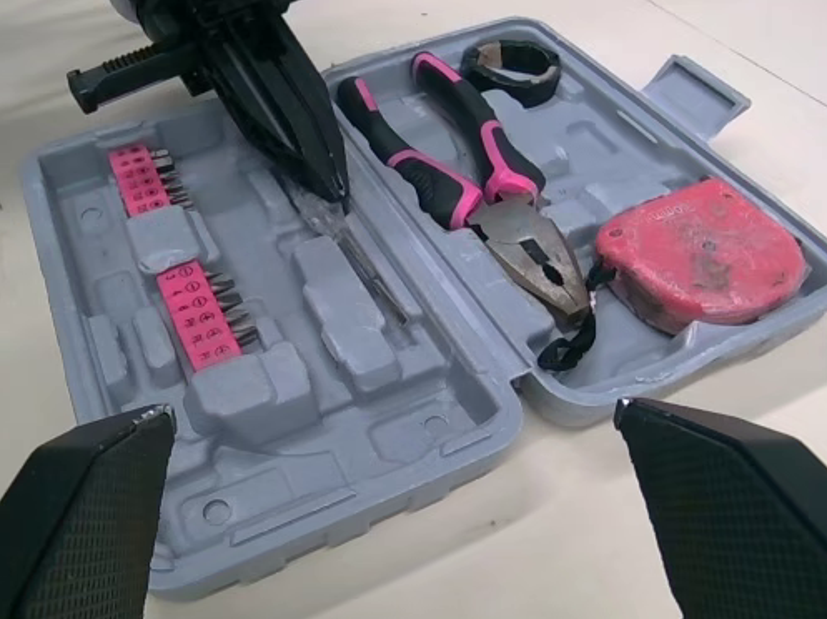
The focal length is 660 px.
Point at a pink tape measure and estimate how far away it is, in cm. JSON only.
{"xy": [696, 252], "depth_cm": 22.9}
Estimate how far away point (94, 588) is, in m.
0.070
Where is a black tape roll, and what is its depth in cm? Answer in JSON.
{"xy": [515, 70], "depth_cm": 31.7}
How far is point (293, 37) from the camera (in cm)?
25.0
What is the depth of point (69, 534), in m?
0.065
